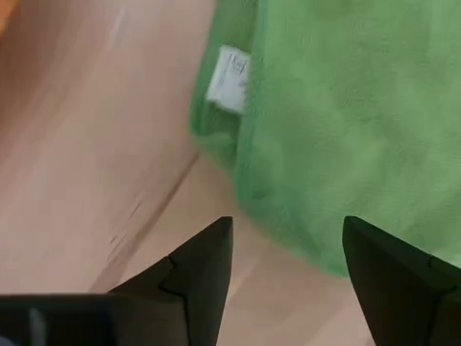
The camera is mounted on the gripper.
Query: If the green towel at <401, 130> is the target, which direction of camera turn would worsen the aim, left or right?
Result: left
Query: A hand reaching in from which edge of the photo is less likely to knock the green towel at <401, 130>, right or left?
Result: left
